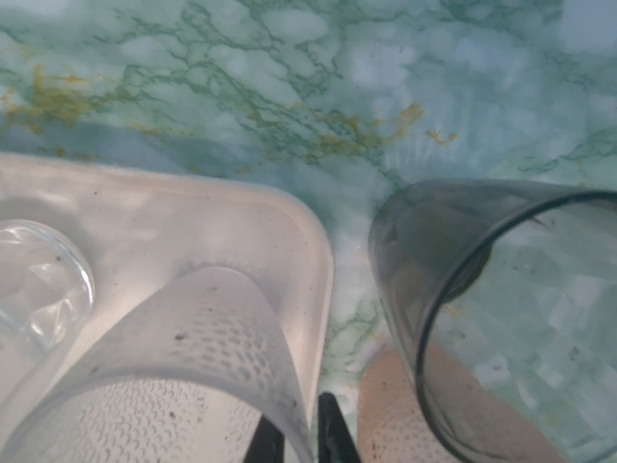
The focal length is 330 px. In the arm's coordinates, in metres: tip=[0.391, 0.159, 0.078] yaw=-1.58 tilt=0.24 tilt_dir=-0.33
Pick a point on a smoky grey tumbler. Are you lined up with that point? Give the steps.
Smoky grey tumbler: at (543, 335)
Going straight down, the gripper lands at: (283, 304)
Gap right in the image ≈ 0.091 m
Gap up in the image ≈ 0.006 m (measured parallel to the ground, though from here the point appears below the landing spot)
Image right, in the arm's axes = (cos(yaw), sin(yaw)) = (cos(-1.58), sin(-1.58)) = (-0.009, -1.000)
Image up, in the arm's axes = (-sin(yaw), cos(yaw)) = (1.000, -0.009)
Move = gap right × image right + gap up × image up = 0.091 × (-0.009, -1.000) + 0.006 × (1.000, -0.009) = (0.005, -0.091) m
Goal = tip + move = (0.391, 0.159) + (0.005, -0.091) = (0.396, 0.068) m
Length of the move = √(0.005² + (-0.091)²) = 0.091 m
Lined up (within 0.02 m)? 0.091 ≥ 0.02, so no
